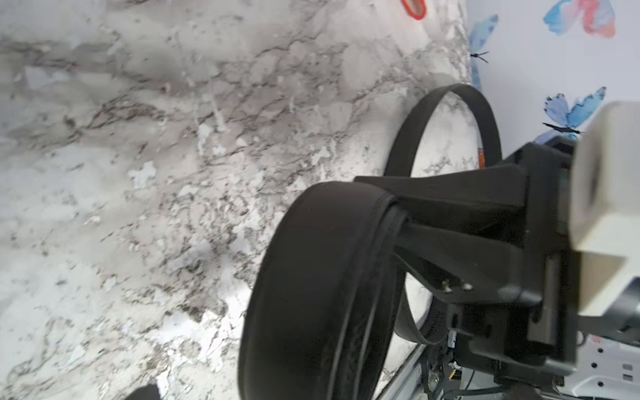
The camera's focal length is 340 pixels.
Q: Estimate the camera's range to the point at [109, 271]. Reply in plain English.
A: The range from the camera to the point at [109, 271] is 18.4 centimetres.
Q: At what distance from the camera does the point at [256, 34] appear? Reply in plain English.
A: The camera is separated from the point at [256, 34] by 26.2 centimetres.
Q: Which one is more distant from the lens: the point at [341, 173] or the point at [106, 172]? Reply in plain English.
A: Comparing the point at [341, 173] with the point at [106, 172], the object at greater depth is the point at [341, 173].
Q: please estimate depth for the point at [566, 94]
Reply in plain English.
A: The photo places the point at [566, 94] at a depth of 63.2 centimetres.
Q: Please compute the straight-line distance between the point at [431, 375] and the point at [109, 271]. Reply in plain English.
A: The estimated distance from the point at [109, 271] to the point at [431, 375] is 42.0 centimetres.
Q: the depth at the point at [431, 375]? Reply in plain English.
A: The z-distance from the camera to the point at [431, 375] is 45.7 centimetres.
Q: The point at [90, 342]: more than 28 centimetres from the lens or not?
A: No.
